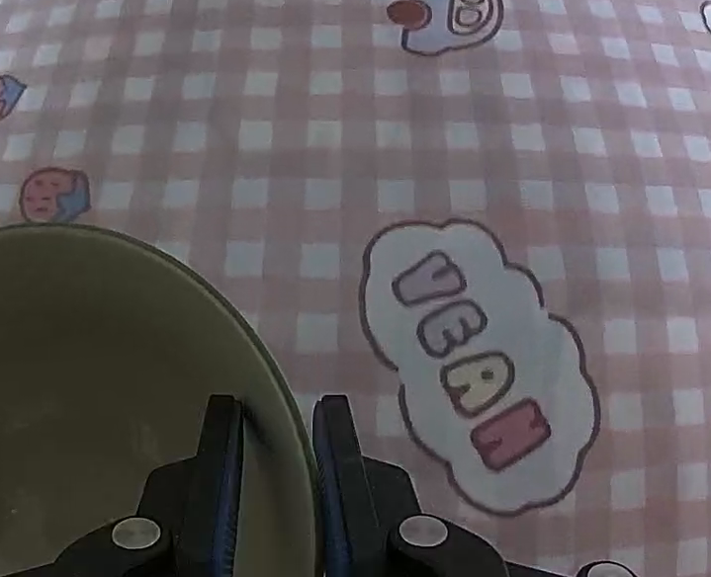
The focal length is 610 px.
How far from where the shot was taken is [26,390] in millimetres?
138

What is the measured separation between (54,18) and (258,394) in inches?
8.82

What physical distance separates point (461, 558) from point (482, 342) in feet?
0.367

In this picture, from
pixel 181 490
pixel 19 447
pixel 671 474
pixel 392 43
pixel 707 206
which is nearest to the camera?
pixel 181 490

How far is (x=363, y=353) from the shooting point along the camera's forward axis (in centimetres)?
18.2

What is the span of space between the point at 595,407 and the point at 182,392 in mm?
123

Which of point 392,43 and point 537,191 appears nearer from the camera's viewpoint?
point 537,191

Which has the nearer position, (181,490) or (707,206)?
(181,490)

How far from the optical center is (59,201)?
200 millimetres

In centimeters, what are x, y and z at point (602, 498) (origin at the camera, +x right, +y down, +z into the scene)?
(7.6, 6.3, 16.7)

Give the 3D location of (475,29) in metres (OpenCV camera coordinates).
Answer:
(0.051, -0.103, 0.228)

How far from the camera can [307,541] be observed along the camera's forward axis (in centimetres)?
9.9

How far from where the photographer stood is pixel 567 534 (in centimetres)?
16.3

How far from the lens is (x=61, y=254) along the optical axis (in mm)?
122

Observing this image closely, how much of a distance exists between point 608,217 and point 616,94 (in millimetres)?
57

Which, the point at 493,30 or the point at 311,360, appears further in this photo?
the point at 493,30

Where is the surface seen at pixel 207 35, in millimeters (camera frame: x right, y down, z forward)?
(-58, -103, 227)

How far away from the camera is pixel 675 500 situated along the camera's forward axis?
0.543 ft

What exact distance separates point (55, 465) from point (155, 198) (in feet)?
0.326

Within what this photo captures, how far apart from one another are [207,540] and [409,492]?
0.033 m

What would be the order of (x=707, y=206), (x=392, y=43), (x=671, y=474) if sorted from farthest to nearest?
(x=392, y=43) > (x=707, y=206) > (x=671, y=474)

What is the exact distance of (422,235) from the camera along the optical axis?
196 mm

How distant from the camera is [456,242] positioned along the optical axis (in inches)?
7.67
